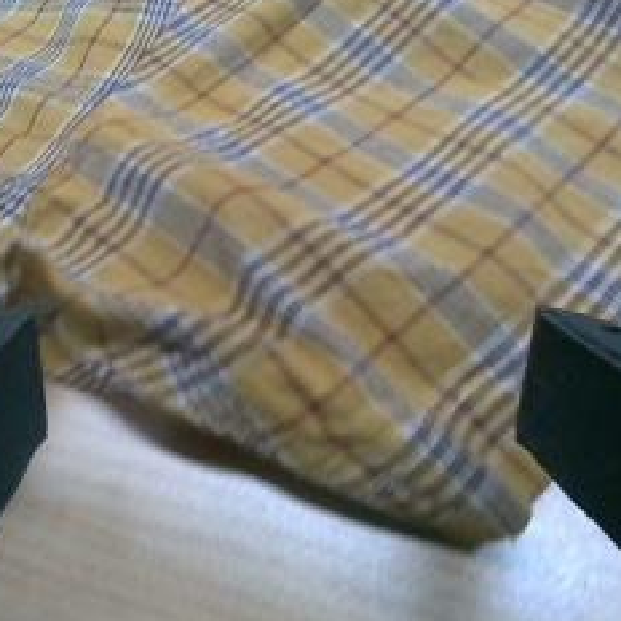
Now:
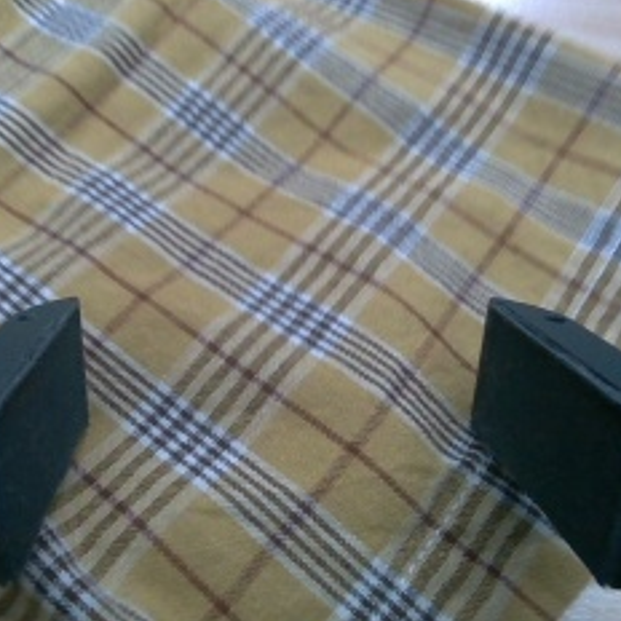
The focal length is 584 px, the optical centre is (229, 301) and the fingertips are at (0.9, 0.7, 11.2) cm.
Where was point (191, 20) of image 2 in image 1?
out of view
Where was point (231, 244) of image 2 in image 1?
[388, 133]
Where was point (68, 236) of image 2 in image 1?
[264, 122]
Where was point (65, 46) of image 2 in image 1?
out of view
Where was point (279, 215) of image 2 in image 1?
[424, 117]
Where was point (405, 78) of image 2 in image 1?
[526, 26]
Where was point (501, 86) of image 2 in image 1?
[607, 33]
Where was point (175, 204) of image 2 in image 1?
[343, 107]
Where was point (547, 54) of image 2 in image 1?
out of view
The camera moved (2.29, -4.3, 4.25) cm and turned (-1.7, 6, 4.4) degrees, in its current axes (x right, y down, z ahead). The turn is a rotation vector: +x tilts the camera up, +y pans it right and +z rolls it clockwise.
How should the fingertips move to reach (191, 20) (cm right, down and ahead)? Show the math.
Match in image 1: out of view, so can't triangulate
Estimated depth: about 15.3 cm
Right of the camera = (x - centre x) * depth / focal length = (191 - 229) * 15.3 / 584 = -1.0 cm
Down from the camera = (y - centre y) * depth / focal length = (20 - 301) * 15.3 / 584 = -7.4 cm
Offset = (right, down, depth) - fingertips = (-1.0, -7.4, 15.3) - (0.9, 0.7, 11.2) = (-1.9, -8.1, 4.1) cm
Between the fingers? no
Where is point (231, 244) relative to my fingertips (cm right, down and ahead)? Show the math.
Match in image 1: (388, 133)
Lens distortion: small
Corrected for the turn = (388, 133) rotated by (1.7, -6, -4.4) degrees = (311, 109)
Parallax in y = 109 - 244 = -135 px
Pixels from centre = 109 - 301 = -192 px
Depth = (focal length * move down - pixels from centre * move ahead) / parallax = (584 * (-4.3) - (-192) * 4.25) / (-135) = (-2511.2 - (-816)) / (-135) = -1695.2 / (-135) = 12.6 cm
Right of the camera = (x - centre x) * depth / focal length = (231 - 229) * 12.6 / 584 = 0.0 cm
Down from the camera = (y - centre y) * depth / focal length = (244 - 301) * 12.6 / 584 = -1.2 cm
Offset = (right, down, depth) - fingertips = (0.0, -1.2, 12.6) - (0.9, 0.7, 11.2) = (-0.9, -1.9, 1.4) cm
Between the fingers? no
